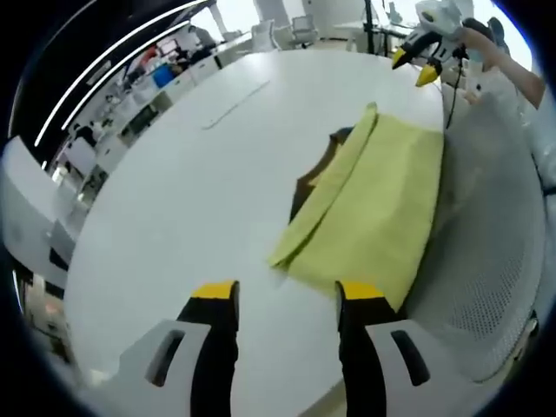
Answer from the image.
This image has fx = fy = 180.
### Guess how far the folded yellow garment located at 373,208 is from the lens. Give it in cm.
around 22.9 centimetres

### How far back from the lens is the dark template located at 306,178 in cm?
around 29.4 centimetres

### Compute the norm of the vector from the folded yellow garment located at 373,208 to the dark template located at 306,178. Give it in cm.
around 11.8 centimetres

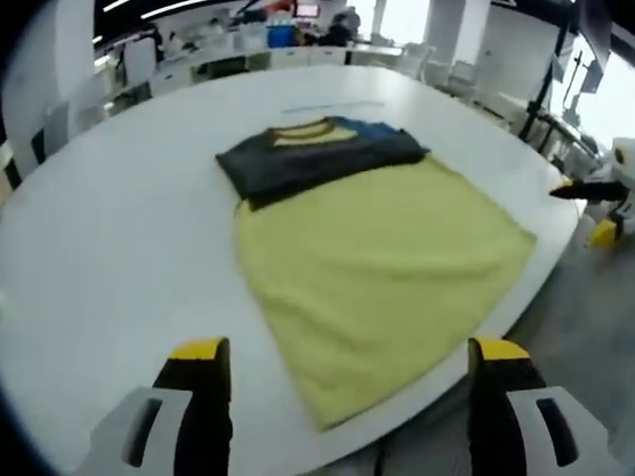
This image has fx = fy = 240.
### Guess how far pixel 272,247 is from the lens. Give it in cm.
around 24.4 centimetres

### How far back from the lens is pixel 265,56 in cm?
around 190.5 centimetres

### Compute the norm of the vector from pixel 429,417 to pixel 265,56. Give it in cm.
around 272.2 centimetres

